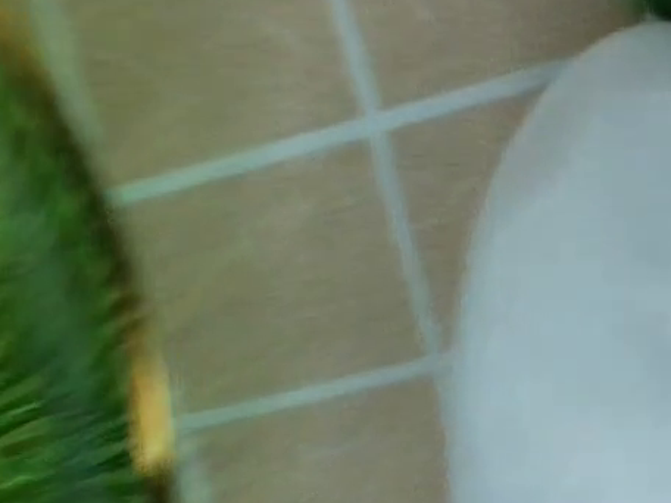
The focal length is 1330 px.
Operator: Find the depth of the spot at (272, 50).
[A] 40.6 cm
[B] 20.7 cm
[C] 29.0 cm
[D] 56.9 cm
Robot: [B]
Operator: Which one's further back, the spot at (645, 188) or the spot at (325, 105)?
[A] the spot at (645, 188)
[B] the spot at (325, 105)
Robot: [B]
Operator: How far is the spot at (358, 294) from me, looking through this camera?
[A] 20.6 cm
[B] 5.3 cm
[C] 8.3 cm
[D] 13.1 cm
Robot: [A]
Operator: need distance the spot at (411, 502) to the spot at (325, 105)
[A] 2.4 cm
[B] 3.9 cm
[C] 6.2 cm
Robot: [C]
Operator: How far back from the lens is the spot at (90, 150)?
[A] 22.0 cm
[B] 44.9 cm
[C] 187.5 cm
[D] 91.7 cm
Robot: [A]
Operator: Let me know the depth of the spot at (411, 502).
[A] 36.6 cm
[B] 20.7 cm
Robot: [B]
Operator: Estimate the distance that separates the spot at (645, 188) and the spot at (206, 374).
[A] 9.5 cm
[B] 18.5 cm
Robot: [A]
